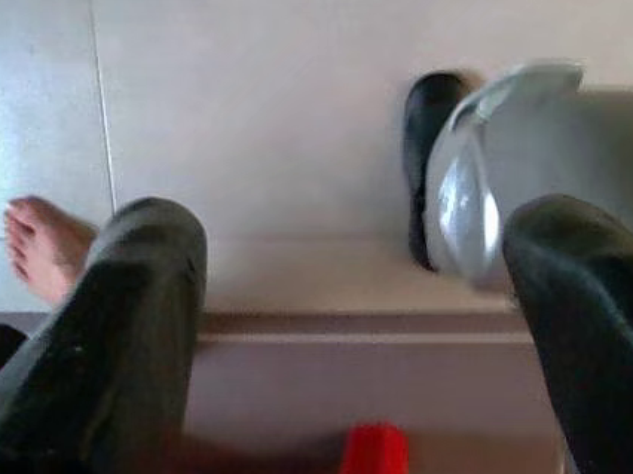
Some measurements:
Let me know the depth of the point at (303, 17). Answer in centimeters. Around 59.6 cm
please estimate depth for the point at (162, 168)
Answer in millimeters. Around 670 mm
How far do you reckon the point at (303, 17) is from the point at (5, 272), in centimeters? Around 47.7 cm
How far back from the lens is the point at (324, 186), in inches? Around 25.4 in
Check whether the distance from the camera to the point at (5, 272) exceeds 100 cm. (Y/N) N
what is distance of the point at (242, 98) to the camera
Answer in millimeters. Around 628 mm
